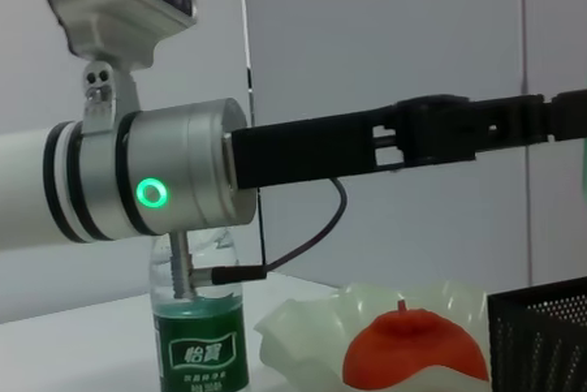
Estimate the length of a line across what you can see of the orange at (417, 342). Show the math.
True span ≈ 7.6 cm
Edges: (348, 348), (473, 338)
Span in the image = √((473 − 348)² + (348 − 338)²) = 125 px
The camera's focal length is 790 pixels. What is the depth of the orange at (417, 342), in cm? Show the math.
Depth = focal length × true span ÷ span in the image = 790 × 7.6 ÷ 125 = 48.0 cm
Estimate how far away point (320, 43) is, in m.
0.858
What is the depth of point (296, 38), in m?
0.894
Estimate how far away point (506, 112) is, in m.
0.339
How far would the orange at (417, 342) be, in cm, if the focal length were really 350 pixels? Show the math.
Depth = focal length × true span ÷ span in the image = 350 × 7.6 ÷ 125 = 21.3 cm
